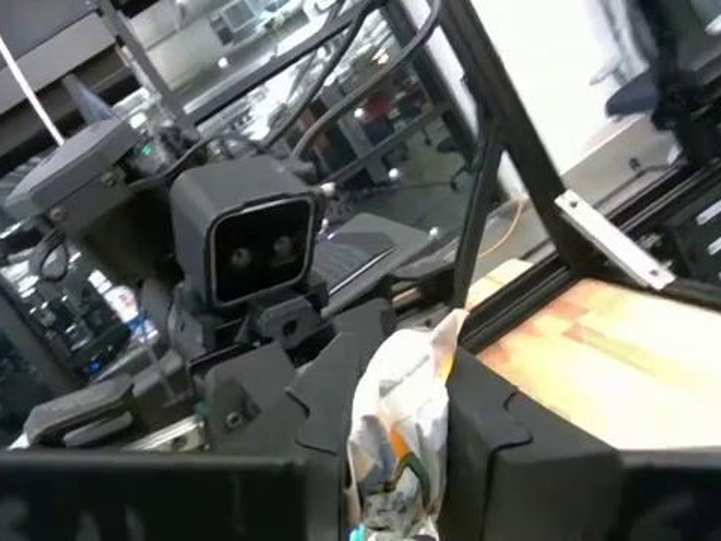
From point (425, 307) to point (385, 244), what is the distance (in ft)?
2.631

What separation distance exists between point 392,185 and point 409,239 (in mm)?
2648

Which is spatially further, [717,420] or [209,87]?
[209,87]

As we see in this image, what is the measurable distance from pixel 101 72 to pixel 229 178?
2648 millimetres

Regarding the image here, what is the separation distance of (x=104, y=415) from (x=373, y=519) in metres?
0.124

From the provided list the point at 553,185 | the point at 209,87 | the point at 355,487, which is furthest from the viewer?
the point at 209,87

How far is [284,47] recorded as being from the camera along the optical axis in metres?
3.248

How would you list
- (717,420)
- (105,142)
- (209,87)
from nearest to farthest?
(105,142) < (717,420) < (209,87)

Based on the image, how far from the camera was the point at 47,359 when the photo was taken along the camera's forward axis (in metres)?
0.867

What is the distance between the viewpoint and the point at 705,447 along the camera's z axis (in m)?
0.366

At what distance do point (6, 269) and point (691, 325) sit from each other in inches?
41.43

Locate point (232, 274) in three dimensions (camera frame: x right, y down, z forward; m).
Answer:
(-0.050, 0.001, 0.187)

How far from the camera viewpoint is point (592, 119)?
11.532 ft

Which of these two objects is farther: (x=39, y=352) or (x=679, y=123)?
(x=39, y=352)

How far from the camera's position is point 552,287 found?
65.8 centimetres

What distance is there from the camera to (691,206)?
68.5cm

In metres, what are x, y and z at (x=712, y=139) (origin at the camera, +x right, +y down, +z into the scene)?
(0.472, -0.177, 0.689)

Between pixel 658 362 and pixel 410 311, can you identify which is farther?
pixel 658 362

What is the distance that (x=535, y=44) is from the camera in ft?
11.093

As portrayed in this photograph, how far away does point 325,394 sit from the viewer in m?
0.076

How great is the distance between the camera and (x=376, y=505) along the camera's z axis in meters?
0.077

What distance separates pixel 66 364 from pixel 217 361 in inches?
35.00

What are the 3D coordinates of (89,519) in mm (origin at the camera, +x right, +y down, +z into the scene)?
(-21, 19, 35)
